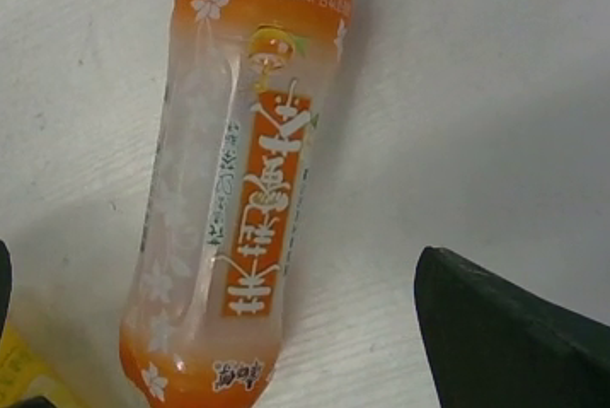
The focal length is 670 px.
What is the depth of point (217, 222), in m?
0.234
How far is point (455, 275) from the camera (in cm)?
12.4
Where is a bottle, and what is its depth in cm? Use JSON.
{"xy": [259, 21], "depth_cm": 21.9}
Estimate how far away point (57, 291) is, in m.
0.324
